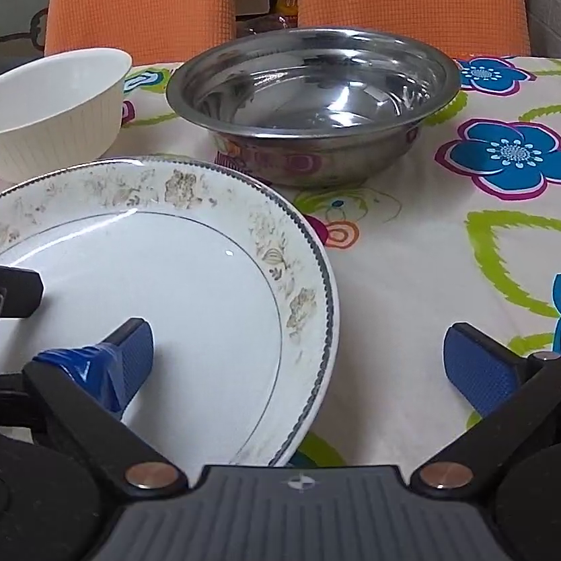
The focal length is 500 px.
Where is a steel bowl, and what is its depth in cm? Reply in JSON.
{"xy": [294, 105], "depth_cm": 27.6}
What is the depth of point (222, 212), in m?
0.193
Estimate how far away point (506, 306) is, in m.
0.170
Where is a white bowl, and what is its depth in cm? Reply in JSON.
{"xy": [10, 114], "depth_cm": 28.3}
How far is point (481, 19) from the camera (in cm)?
73.5
